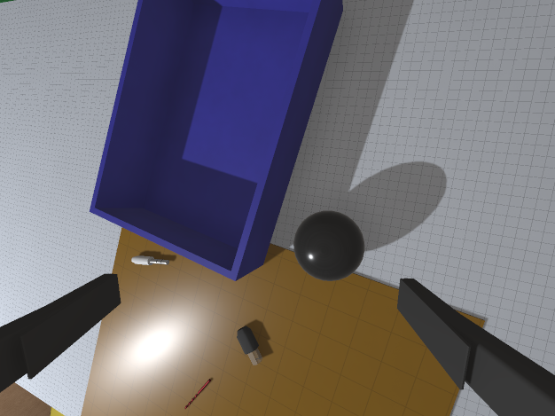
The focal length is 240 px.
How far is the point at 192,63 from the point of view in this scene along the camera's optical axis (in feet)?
1.039

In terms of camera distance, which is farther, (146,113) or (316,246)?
(146,113)

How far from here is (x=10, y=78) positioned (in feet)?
1.502

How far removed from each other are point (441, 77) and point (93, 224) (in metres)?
0.503

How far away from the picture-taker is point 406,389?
0.235m

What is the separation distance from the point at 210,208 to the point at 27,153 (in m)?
0.406

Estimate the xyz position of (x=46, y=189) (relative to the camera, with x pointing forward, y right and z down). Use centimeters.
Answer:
(42.2, -40.4, -3.2)

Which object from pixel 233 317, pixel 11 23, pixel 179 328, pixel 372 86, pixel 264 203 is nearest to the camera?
pixel 264 203

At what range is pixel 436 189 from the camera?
23.0 centimetres

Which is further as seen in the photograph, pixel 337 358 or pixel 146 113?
pixel 146 113

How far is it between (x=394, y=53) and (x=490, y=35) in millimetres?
80

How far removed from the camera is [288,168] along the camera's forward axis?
259 mm

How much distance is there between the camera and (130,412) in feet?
1.160

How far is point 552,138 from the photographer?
7.96 inches

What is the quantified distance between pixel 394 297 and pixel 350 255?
0.088m

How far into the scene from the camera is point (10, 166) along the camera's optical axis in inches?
17.99

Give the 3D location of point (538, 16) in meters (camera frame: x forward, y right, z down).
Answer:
(0.206, 0.229, -0.167)
